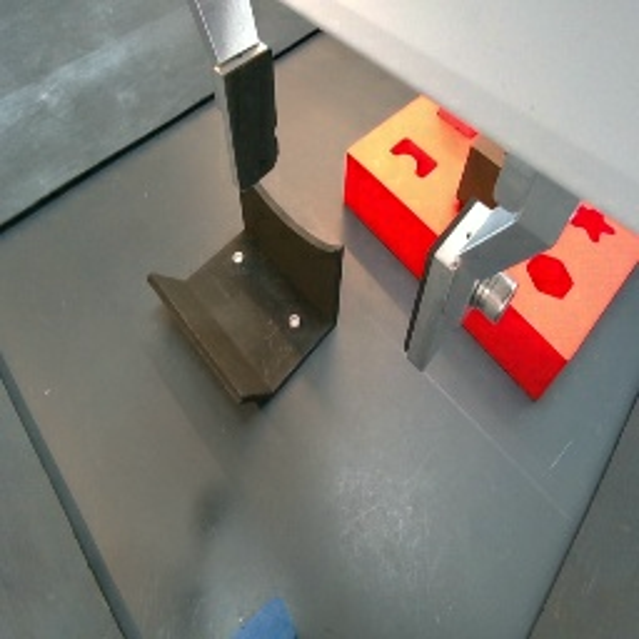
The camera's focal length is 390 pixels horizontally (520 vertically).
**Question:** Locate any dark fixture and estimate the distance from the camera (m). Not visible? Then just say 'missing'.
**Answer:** (250, 313), 0.34 metres

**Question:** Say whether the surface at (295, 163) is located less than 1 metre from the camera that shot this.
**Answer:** Yes

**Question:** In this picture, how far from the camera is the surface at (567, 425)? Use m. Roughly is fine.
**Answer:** The depth is 0.31 metres.

